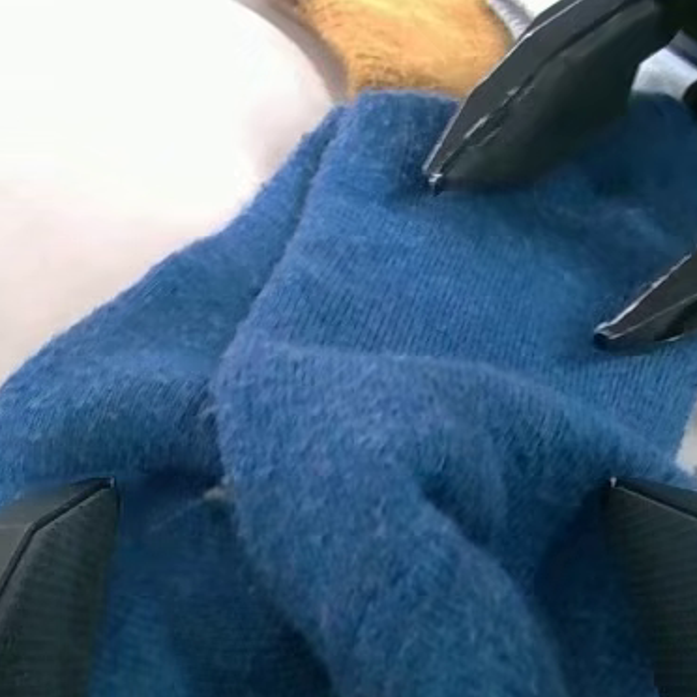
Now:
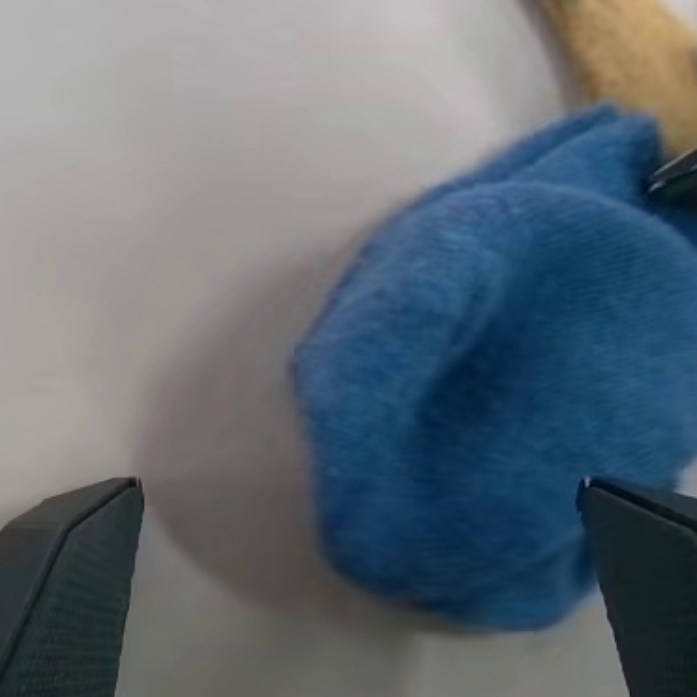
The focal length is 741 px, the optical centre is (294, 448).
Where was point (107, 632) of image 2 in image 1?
on the gripper
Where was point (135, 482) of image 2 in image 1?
on the gripper
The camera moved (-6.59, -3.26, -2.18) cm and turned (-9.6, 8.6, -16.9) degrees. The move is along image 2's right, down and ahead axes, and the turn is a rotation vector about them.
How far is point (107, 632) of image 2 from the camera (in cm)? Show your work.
In image 1: it moves with the camera, so can't triangulate
Depth by eye ≈ 8.7 cm
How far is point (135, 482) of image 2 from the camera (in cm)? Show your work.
In image 1: it moves with the camera, so can't triangulate
Depth by eye ≈ 10.3 cm
